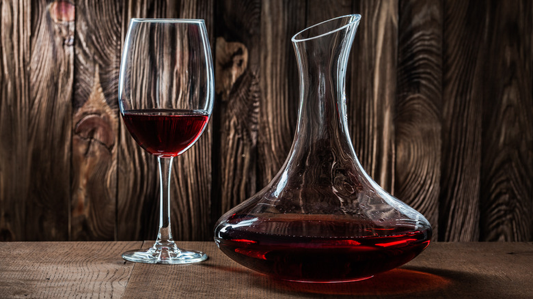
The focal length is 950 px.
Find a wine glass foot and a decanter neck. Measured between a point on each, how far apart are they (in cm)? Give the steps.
Wine glass foot: pixel (164, 256), depth ~ 88.3 cm
Decanter neck: pixel (324, 80), depth ~ 82.1 cm
Difference across the image ~ 21.6 cm
Depth difference = 88.3 - 82.1 = 6.2 cm
Distance = sqrt(difference across the image**2 + depth difference**2) = sqrt(21.6**2 + 6.2**2) = 22.5 cm
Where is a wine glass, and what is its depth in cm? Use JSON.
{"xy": [165, 108], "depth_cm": 87.6}
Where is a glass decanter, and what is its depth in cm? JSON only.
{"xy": [323, 188], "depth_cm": 81.6}
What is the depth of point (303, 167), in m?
0.826
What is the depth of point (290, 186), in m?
0.826
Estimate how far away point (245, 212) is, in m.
0.831
